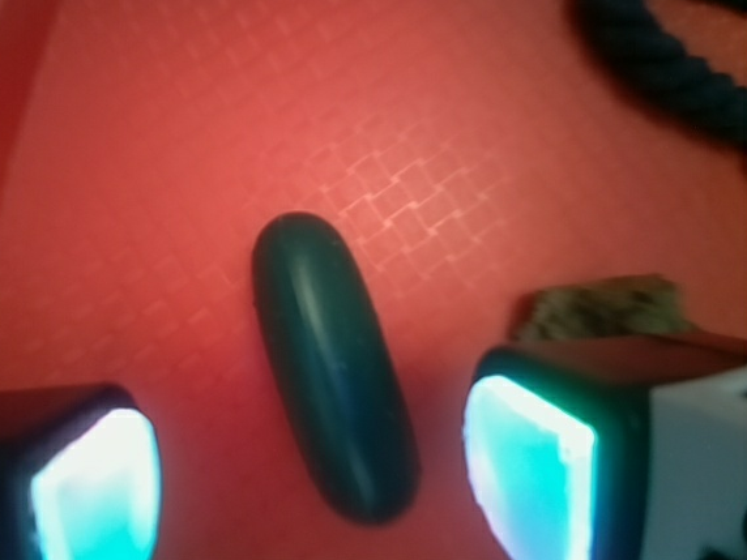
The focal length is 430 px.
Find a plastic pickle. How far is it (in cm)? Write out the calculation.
Position in the image: (333, 366)
Edges: (283, 215), (382, 522)
Size in pixels = sqrt((382 - 283)^2 + (522 - 215)^2) = 323 px
Actual size: about 6.9 cm
Depth = focal length * actual size / size in pixels = 430 * 6.9 / 323 = 9.2 cm
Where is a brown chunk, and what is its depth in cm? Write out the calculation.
Position in the image: (597, 307)
Edges: (525, 313), (681, 303)
Size in pixels = sqrt((681 - 525)^2 + (313 - 303)^2) = 156 px
Actual size: about 3.2 cm
Depth = focal length * actual size / size in pixels = 430 * 3.2 / 156 = 8.8 cm
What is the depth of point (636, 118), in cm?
11.4
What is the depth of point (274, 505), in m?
0.10
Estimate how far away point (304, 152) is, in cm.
11.1
